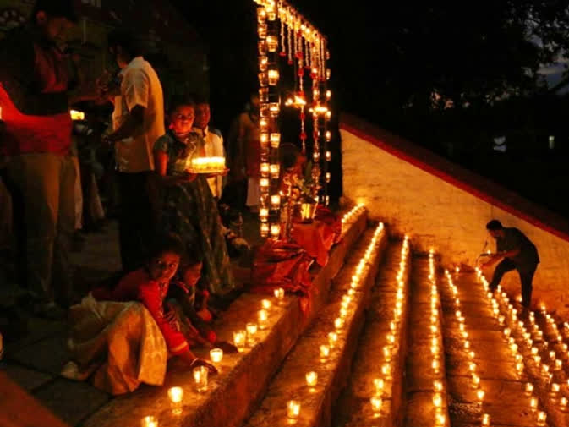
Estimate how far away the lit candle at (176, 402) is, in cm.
288.1
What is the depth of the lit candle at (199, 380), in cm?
307.6
